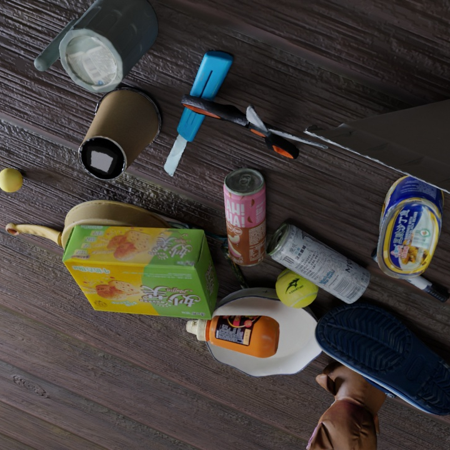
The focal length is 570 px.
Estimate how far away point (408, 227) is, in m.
0.721
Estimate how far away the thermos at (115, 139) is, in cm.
74.3
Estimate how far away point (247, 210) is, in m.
0.795
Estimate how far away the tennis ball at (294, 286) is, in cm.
88.3
